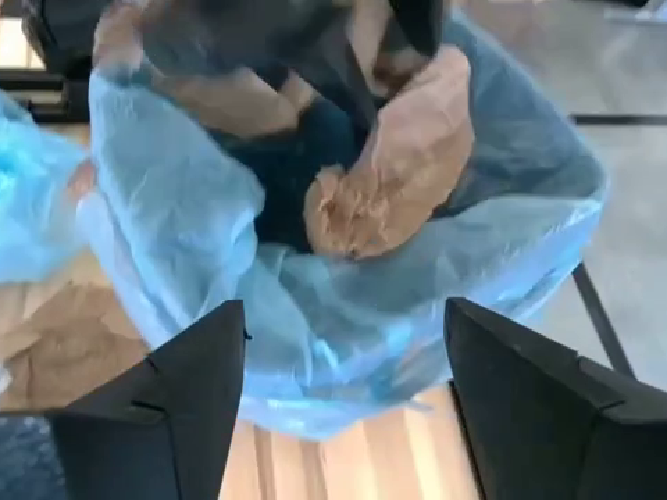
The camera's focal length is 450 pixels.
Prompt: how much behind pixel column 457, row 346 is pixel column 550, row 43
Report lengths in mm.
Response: about 2296 millimeters

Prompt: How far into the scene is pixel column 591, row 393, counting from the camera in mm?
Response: about 66 millimeters

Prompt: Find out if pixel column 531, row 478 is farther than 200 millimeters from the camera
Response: no

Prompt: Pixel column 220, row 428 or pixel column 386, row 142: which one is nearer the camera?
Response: pixel column 220, row 428

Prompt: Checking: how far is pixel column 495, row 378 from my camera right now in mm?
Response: about 85 millimeters

